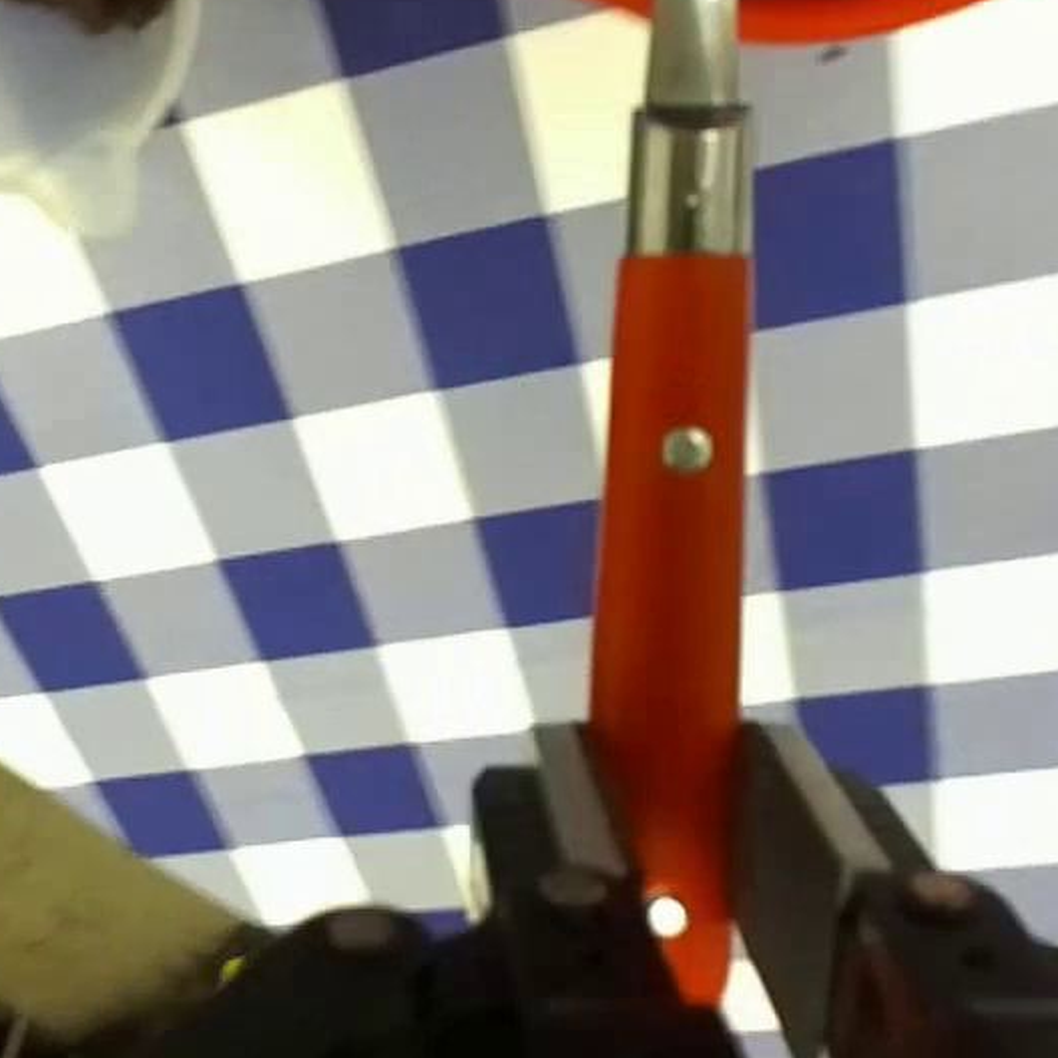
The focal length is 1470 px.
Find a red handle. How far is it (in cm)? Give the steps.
Location: (671, 573)
Endpoints: (658, 897), (678, 255)
Size in pixels = √((678 − 658)² + (897 − 255)²) = 642 px
Real size ≈ 6.8 cm
Distance = focal length × real size ÷ size in pixels = 1470 × 6.8 ÷ 642 = 15.6 cm
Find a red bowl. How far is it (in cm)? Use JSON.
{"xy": [796, 5], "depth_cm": 27.1}
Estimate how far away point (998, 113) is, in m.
0.330
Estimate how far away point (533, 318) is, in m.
0.381
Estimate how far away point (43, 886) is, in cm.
174.3
